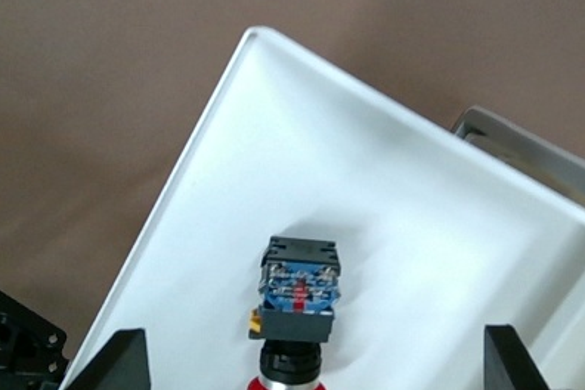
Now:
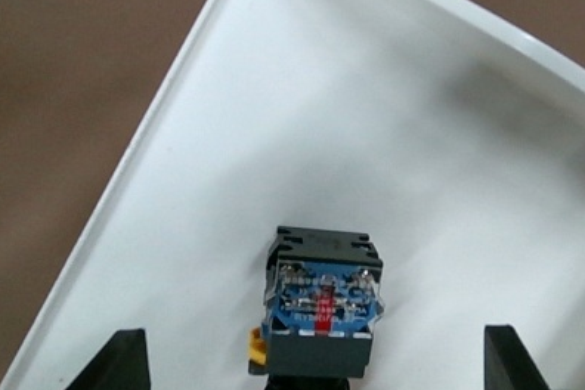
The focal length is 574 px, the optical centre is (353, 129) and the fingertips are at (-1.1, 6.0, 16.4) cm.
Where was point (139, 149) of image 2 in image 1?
[173, 185]
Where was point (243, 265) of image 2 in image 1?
[246, 263]
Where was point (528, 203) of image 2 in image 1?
[451, 220]
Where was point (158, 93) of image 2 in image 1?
[185, 148]
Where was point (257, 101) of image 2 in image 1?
[254, 150]
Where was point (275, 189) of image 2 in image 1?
[268, 210]
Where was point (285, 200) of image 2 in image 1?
[276, 217]
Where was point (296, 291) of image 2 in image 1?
[280, 282]
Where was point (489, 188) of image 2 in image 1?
[422, 209]
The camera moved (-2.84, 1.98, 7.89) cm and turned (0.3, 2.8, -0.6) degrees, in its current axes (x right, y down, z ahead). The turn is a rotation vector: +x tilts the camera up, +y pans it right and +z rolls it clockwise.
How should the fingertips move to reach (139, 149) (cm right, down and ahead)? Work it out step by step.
Same point in image 1: (173, 185)
Lens distortion: small
Corrected for the turn = (173, 185) rotated by (-0.3, -2.8, 0.6) degrees = (141, 187)
Disparity in y = 187 - 149 = 38 px
Pixels from centre = 187 - 129 = 58 px
Depth = (focal length * move down - pixels from centre * move ahead) / disparity = (574 * 1.98 - 58 * 7.89) / 38 = (1136.52 - 457.62) / 38 = 678.9 / 38 = 17.9 cm
Right of the camera = (x - centre x) * depth / focal length = (139 - 353) * 17.9 / 574 = -6.7 cm
Down from the camera = (y - centre y) * depth / focal length = (149 - 129) * 17.9 / 574 = 0.6 cm
Offset = (right, down, depth) - fingertips = (-6.7, 0.6, 17.9) - (-1.1, 6.0, 16.4) = (-5.6, -5.4, 1.5) cm
Is that point where the fingertips would close? no
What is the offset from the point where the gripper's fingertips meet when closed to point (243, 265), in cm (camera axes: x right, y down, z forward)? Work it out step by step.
Same point in image 1: (246, 263)
Lens distortion: small
Corrected for the turn = (246, 263) rotated by (-0.3, -2.8, 0.6) degrees = (215, 266)
Disparity in x = 215 - 243 = -28 px
Pixels from centre = 215 - 353 = -138 px
Depth = (focal length * move right - pixels from centre * move ahead) / disparity = (574 * (-2.84) - (-138) * 7.89) / (-28) = (-1630.16 - (-1088.82)) / (-28) = -541.34 / (-28) = 19.3 cm
Right of the camera = (x - centre x) * depth / focal length = (243 - 353) * 19.3 / 574 = -3.7 cm
Down from the camera = (y - centre y) * depth / focal length = (265 - 129) * 19.3 / 574 = 4.6 cm
Offset = (right, down, depth) - fingertips = (-3.7, 4.6, 19.3) - (-1.1, 6.0, 16.4) = (-2.6, -1.4, 2.9) cm
Is that point where the fingertips would close? no
